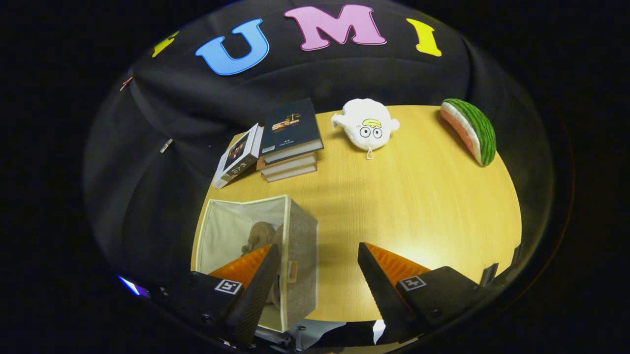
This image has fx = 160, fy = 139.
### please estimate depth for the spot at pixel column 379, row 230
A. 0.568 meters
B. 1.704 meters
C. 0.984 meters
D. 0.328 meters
D

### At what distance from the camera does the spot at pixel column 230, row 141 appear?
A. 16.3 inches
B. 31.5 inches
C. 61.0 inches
B

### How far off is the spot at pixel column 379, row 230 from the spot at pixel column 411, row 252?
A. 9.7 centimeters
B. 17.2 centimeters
A

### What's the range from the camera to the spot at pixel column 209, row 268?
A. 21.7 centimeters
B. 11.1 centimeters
A

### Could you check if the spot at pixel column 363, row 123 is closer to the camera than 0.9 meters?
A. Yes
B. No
A

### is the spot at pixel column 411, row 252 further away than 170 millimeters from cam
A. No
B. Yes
B

